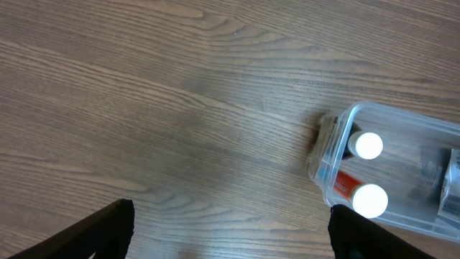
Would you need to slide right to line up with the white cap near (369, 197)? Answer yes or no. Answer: yes
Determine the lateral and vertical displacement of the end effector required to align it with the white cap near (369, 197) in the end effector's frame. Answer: It's 0.139 m to the right and 0.090 m down in the gripper's frame.
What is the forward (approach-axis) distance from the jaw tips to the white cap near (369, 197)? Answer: 0.108 m or so.
